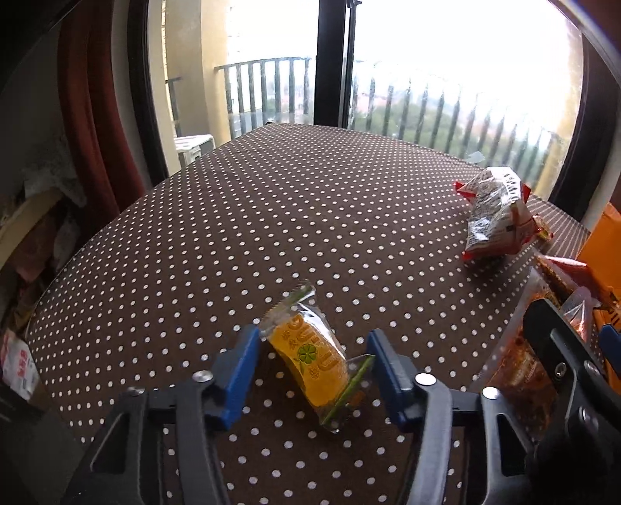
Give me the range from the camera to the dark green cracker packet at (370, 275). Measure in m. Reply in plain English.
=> I don't see any dark green cracker packet in this image.
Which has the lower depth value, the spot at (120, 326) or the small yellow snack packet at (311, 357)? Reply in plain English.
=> That would be the small yellow snack packet at (311, 357).
